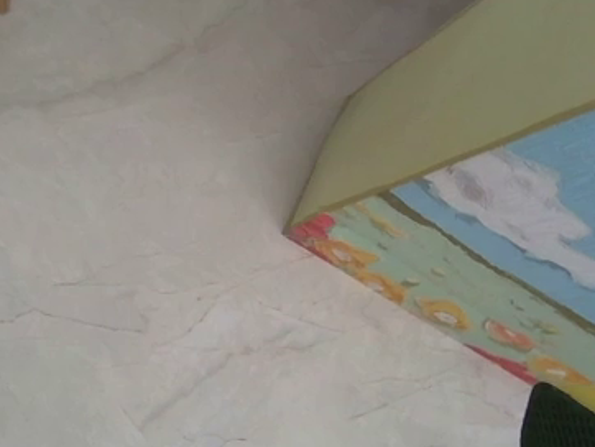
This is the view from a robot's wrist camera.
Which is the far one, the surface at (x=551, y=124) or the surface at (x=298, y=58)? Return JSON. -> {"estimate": "surface at (x=298, y=58)"}
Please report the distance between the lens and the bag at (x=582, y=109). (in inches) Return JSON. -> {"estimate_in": 7.8}
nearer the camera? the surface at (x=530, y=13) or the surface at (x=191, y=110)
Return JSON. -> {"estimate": "surface at (x=530, y=13)"}
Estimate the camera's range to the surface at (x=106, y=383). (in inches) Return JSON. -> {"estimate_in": 13.5}
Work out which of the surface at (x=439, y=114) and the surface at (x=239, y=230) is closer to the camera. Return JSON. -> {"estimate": "surface at (x=439, y=114)"}
